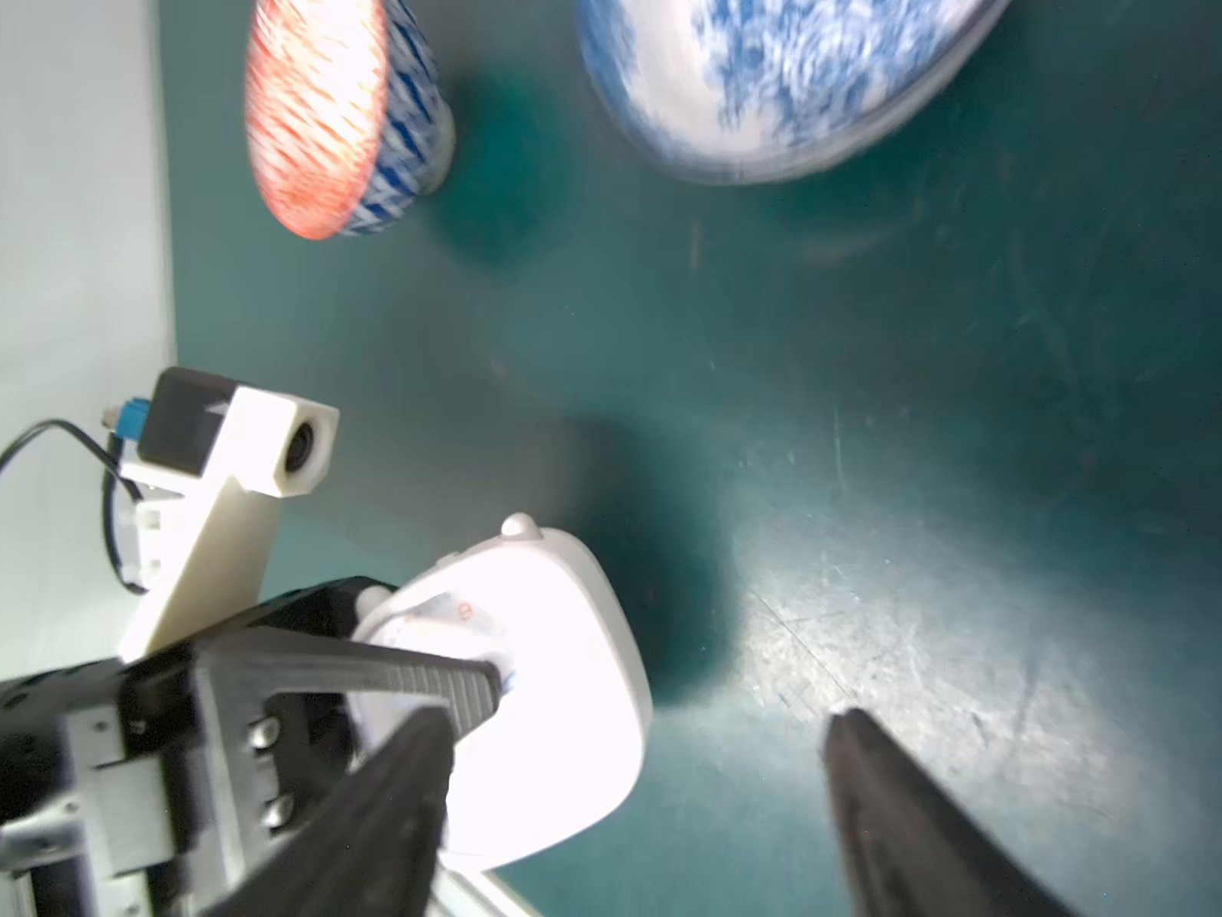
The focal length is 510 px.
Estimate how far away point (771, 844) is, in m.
0.190
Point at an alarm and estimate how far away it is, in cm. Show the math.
Location: (562, 715)
Endpoints: (460, 552), (571, 835)
Apparent size = sqrt((571 - 460)**2 + (835 - 552)**2) = 304 px
Physical size ~ 9.0 cm
Depth = focal length * physical size / apparent size = 510 * 9.0 / 304 = 15.1 cm
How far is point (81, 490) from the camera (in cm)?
50.3
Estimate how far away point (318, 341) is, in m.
0.363
